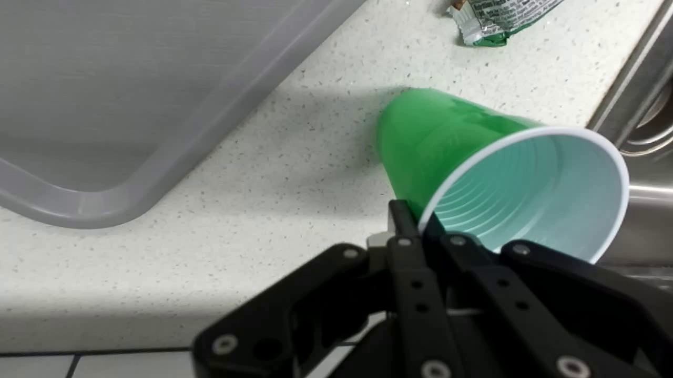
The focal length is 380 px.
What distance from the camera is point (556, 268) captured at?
0.110m

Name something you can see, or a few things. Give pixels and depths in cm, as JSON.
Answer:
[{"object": "green plastic cup", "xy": [436, 136], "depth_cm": 16.7}]

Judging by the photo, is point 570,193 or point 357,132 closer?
point 570,193

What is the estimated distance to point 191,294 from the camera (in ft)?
1.112

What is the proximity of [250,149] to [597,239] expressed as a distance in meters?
0.203

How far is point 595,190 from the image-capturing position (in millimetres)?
161

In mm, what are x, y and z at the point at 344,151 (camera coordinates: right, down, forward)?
(3, -24, 275)

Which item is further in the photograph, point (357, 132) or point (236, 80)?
point (357, 132)

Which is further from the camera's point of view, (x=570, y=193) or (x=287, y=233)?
(x=287, y=233)

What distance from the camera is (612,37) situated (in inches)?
10.01

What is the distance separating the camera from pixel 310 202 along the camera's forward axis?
0.299m

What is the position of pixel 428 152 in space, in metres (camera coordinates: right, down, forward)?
(0.038, -0.014, 0.164)

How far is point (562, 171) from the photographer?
0.175 m

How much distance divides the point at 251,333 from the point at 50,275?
30.0cm

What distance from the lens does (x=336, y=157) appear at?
277mm

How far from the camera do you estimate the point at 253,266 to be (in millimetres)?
330

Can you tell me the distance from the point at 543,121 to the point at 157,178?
27.6cm

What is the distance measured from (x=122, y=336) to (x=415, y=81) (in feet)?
1.127
